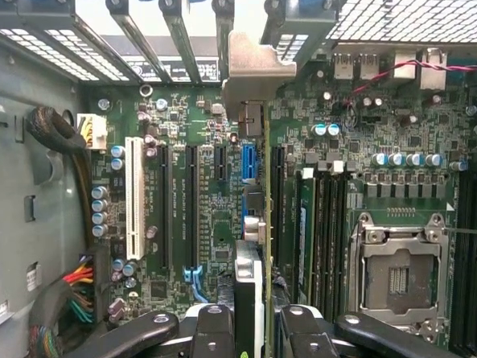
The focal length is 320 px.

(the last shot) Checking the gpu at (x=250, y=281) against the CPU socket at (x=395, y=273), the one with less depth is the gpu.
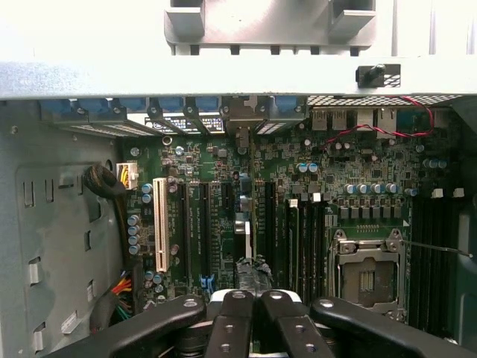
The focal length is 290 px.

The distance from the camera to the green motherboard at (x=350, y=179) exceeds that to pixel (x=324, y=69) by 155 millimetres.
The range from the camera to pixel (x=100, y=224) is 241 millimetres.
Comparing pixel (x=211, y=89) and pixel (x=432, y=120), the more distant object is pixel (x=432, y=120).
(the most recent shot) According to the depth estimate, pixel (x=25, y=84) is 122 millimetres from the camera.
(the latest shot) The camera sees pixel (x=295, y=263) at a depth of 280 millimetres.
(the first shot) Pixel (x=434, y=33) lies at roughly 186 millimetres from the camera.
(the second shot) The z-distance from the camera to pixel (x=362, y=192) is 276 millimetres.
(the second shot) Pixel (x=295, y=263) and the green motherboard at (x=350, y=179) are 96 millimetres apart.
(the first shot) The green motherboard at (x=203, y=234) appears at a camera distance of 235 millimetres.
